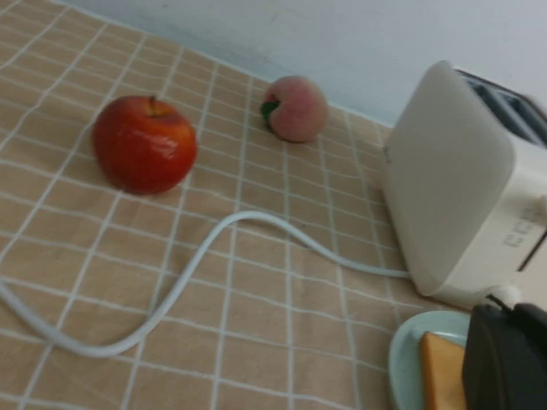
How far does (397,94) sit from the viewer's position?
75.5cm

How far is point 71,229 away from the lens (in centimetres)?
37.3

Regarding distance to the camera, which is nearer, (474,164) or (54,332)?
(54,332)

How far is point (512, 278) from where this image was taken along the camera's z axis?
40.1 cm

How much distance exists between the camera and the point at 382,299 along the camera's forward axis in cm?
44.1

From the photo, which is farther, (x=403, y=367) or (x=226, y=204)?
(x=226, y=204)

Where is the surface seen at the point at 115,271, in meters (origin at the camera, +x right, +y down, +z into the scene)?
(-0.108, 0.046, 0.360)

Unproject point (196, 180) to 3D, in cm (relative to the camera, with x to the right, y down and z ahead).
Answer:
(-7.0, -2.3, 47.5)

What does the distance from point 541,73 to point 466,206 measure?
18.50 inches

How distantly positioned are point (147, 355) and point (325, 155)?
368 millimetres

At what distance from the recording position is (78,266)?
1.150 ft

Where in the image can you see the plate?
(408, 353)

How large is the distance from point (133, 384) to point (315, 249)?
204 mm

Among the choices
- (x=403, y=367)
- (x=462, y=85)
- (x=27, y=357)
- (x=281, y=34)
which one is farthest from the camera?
(x=281, y=34)

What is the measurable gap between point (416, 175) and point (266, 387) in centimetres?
22.9

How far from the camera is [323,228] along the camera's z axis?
0.497 meters

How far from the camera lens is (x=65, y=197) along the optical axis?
39.4 centimetres

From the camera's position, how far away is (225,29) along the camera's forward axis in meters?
0.699
